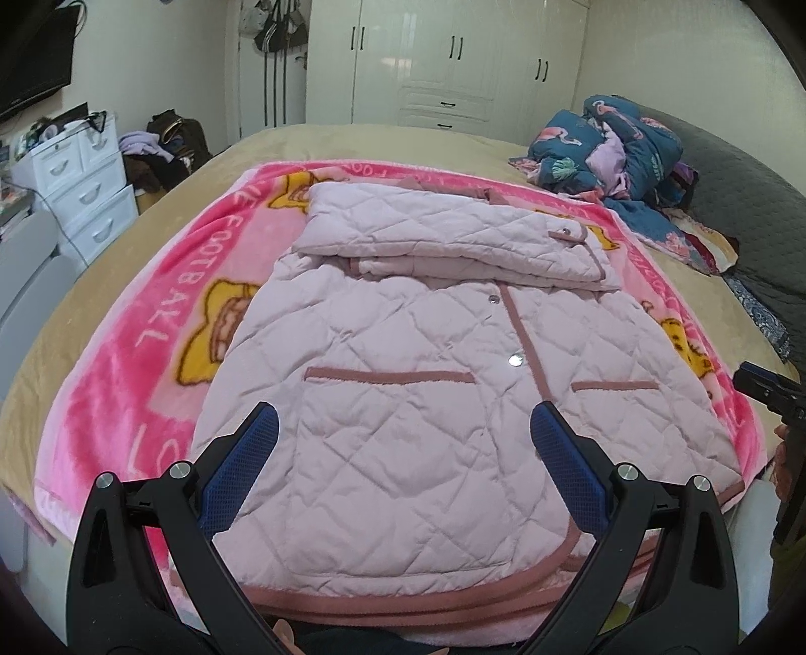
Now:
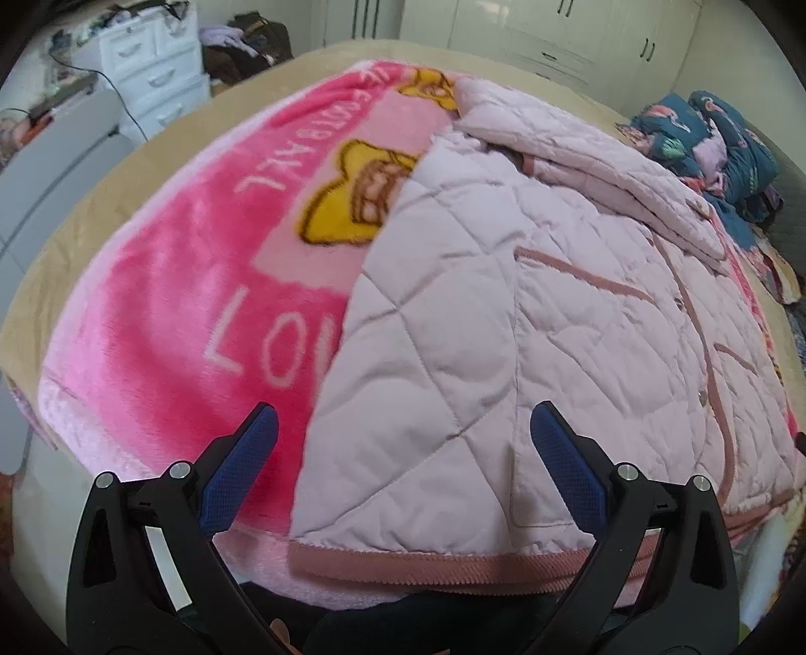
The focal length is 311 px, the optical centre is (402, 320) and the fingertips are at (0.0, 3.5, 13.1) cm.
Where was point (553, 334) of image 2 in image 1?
[326, 438]
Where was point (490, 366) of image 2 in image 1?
[267, 469]
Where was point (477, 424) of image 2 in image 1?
[261, 507]
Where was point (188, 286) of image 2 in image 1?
[114, 425]
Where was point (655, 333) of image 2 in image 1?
[444, 414]
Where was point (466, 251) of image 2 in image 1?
[262, 384]
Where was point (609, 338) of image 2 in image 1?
[382, 431]
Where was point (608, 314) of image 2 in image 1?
[383, 409]
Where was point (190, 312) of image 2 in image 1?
[117, 443]
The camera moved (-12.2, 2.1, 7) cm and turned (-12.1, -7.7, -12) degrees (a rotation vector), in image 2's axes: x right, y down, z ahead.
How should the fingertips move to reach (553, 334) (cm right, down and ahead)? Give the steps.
Match in image 1: (326, 438)
Lens distortion: too large to triangulate
Depth ≈ 15.6 cm
Right of the camera ≈ 8.3 cm
Down from the camera ≈ 0.8 cm
Offset = (right, down, depth) − fingertips = (8.3, 0.8, 15.6) − (0.0, 3.5, 13.1) = (8.3, -2.7, 2.5) cm
If I closed now, would that point be between the fingertips? no
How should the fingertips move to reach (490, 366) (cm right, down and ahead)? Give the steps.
Match in image 1: (267, 469)
Lens distortion: too large to triangulate
Depth ≈ 13.8 cm
Right of the camera ≈ 4.1 cm
Down from the camera ≈ 2.1 cm
Offset = (right, down, depth) − fingertips = (4.1, 2.1, 13.8) − (0.0, 3.5, 13.1) = (4.1, -1.4, 0.7) cm
If I closed now, would that point be between the fingertips? maybe
